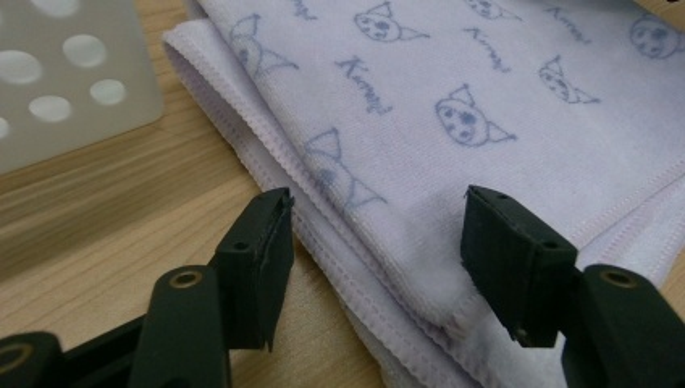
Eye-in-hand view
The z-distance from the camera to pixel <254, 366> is 96 millimeters.
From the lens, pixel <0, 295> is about 94 millimeters away.
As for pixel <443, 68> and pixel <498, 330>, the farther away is pixel <443, 68>.
